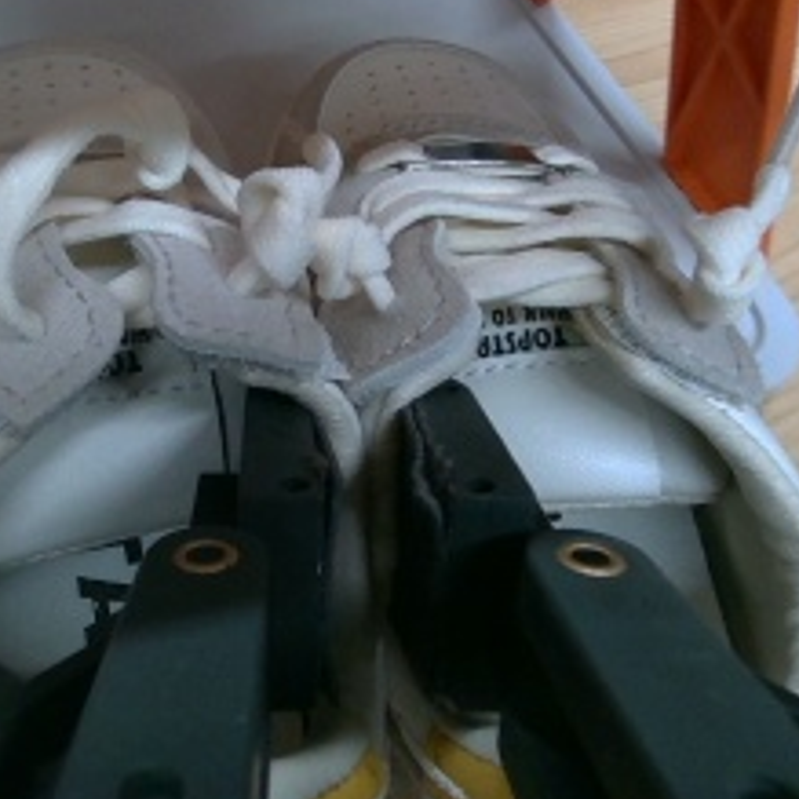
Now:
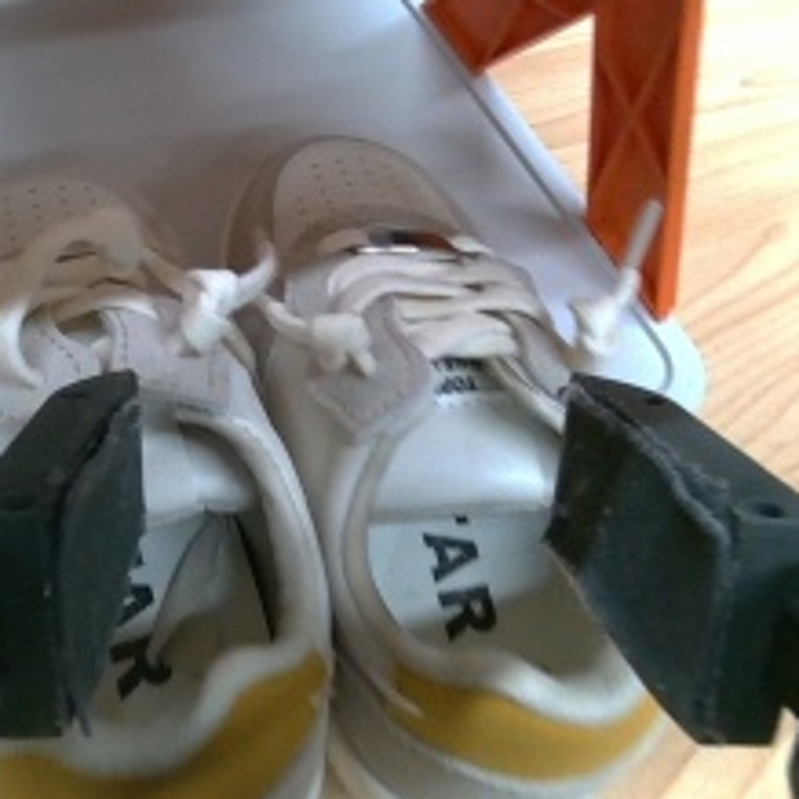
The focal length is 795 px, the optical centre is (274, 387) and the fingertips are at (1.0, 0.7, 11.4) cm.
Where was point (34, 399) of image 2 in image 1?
[28, 356]
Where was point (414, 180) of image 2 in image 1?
[494, 86]
